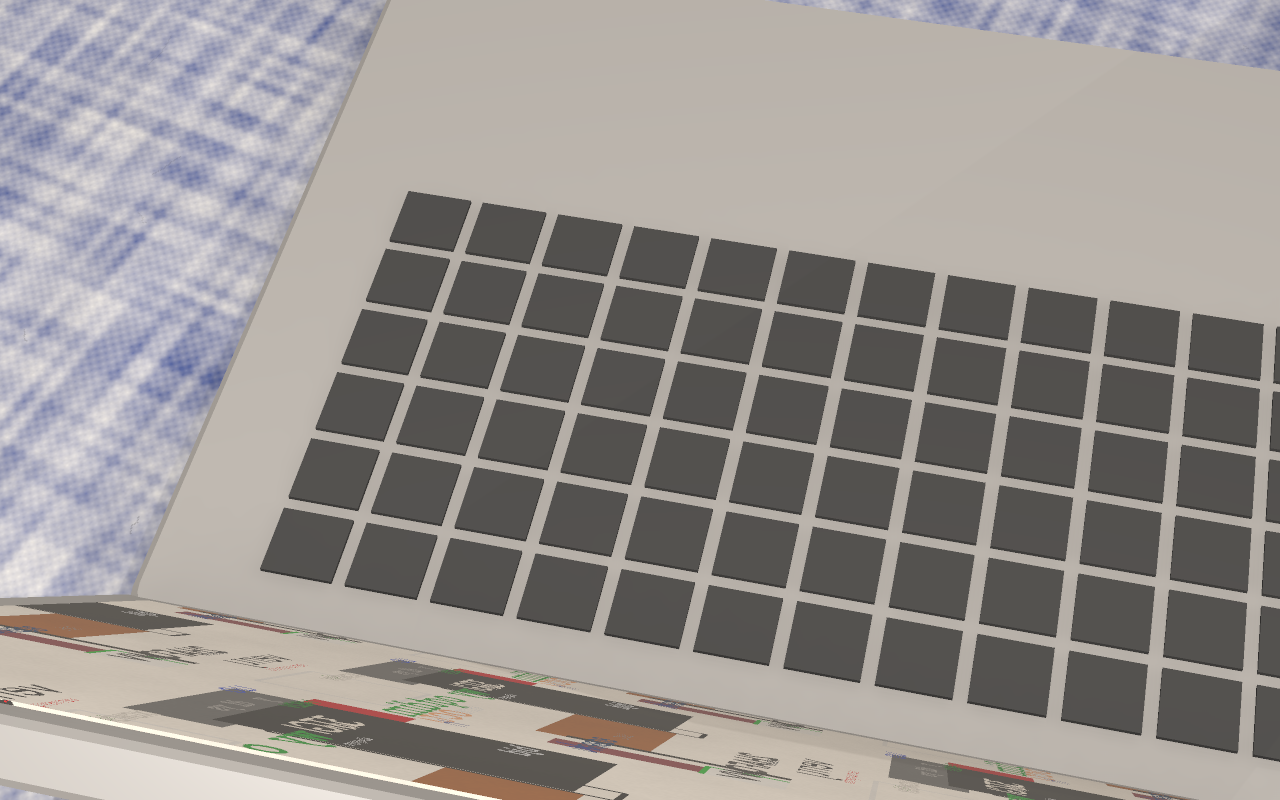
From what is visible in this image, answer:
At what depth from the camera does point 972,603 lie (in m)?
0.43

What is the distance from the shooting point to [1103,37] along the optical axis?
544mm

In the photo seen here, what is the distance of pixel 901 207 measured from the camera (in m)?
0.49

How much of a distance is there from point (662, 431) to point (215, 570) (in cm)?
10.2

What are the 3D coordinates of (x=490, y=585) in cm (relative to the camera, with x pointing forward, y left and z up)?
(43.3, 3.2, -3.9)

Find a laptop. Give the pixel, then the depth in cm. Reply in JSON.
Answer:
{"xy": [720, 435], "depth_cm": 45.6}

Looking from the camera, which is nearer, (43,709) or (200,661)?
(43,709)

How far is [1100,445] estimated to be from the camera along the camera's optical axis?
0.45 meters

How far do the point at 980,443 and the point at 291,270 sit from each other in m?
0.17

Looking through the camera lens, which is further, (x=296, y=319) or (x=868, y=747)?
(x=296, y=319)

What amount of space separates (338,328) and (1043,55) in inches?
7.66

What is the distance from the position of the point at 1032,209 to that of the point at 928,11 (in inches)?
3.36

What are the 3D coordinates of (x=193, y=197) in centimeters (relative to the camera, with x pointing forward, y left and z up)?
(51.8, 11.4, 5.2)

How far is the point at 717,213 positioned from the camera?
1.623 ft

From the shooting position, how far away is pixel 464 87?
0.52 meters

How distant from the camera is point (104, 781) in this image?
231mm

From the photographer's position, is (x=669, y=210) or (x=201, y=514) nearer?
(x=201, y=514)

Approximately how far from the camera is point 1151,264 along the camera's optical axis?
1.581 ft
